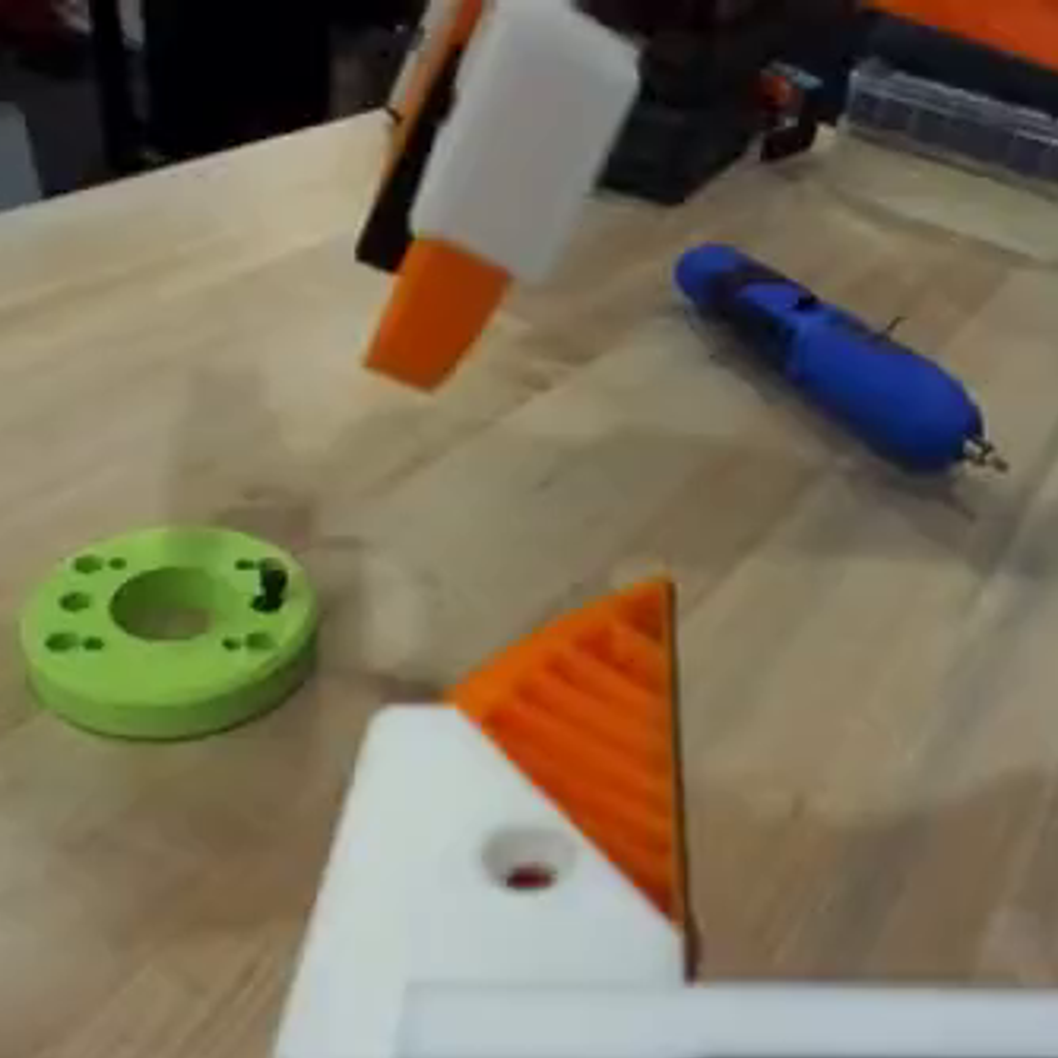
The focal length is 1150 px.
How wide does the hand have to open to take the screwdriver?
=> 4.5 centimetres
